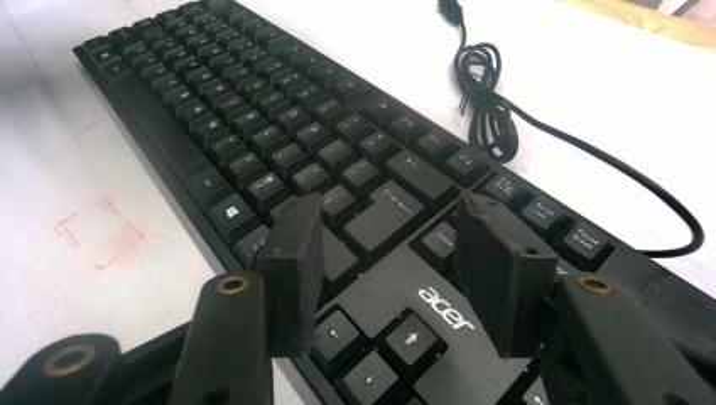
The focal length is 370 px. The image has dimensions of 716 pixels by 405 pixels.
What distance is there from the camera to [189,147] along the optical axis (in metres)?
0.192

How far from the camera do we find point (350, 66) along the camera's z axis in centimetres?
27.0

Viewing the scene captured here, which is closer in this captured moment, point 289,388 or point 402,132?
point 289,388

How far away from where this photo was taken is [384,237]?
0.150 meters

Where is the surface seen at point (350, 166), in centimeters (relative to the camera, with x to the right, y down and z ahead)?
(-0.3, -1.7, 17.9)

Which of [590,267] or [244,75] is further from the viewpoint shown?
[244,75]

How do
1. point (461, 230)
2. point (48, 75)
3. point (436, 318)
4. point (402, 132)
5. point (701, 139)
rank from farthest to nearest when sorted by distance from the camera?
1. point (48, 75)
2. point (701, 139)
3. point (402, 132)
4. point (436, 318)
5. point (461, 230)

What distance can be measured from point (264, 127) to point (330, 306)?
0.356ft

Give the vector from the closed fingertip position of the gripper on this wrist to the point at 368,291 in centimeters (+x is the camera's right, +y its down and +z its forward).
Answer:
(-0.4, 2.7, 2.8)

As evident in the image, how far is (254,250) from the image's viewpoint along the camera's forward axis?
150 mm

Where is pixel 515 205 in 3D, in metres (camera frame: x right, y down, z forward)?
(0.069, 0.001, 0.160)

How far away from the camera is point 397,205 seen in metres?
0.160

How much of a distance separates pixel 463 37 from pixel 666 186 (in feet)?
0.566

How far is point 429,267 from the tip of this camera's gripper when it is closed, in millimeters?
43

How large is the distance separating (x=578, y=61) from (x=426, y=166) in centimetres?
18.7

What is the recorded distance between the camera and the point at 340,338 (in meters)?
0.127

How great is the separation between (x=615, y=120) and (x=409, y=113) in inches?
5.38

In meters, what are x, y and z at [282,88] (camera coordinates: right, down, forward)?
(-0.044, -0.068, 0.219)

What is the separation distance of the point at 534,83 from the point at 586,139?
6.0 cm

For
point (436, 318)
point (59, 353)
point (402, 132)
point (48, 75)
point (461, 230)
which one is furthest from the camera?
point (48, 75)

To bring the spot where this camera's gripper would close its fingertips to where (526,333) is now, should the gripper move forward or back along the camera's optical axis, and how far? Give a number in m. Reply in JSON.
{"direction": "back", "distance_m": 0.037}

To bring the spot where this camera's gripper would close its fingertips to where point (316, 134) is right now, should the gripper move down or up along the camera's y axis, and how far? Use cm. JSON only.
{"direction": "up", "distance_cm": 4.2}

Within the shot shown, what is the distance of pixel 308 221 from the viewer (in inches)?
3.43

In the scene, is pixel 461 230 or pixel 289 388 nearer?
pixel 461 230

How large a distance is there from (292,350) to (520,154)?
0.180 meters

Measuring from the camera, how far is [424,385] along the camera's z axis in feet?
0.391

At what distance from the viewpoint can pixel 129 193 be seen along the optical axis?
19.8cm
